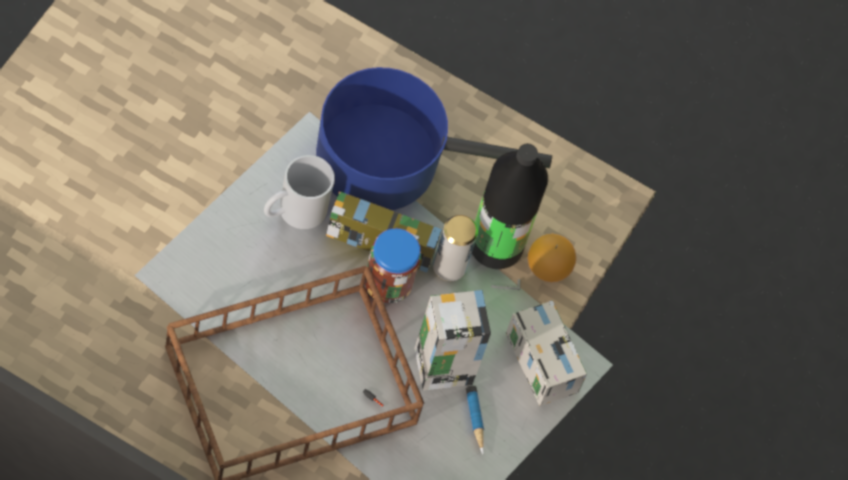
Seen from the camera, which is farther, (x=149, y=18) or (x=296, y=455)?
(x=149, y=18)

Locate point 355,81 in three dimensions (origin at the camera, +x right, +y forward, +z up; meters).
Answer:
(-0.108, 4.551, 0.250)

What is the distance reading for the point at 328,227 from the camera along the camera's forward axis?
4.497 metres

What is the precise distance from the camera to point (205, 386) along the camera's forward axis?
4.385 meters

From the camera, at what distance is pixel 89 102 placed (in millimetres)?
4576

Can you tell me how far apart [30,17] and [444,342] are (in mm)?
1614

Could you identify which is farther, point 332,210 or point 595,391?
point 595,391

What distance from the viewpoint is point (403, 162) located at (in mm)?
4595

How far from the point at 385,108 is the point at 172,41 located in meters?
0.360

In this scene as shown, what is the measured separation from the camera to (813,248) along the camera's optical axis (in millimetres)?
5552

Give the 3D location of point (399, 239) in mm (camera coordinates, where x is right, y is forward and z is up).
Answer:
(-37, 4403, 1)

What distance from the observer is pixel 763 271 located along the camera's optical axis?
551.6 cm

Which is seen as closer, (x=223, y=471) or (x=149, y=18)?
(x=223, y=471)

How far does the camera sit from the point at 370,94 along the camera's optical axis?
460.5 cm

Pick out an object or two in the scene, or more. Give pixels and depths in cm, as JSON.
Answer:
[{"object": "mug", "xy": [304, 193], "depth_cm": 454.8}, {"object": "marker", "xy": [476, 415], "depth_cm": 440.2}]

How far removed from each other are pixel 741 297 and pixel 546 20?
0.687 meters

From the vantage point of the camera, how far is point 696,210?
5.556 meters

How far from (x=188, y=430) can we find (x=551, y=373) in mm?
556
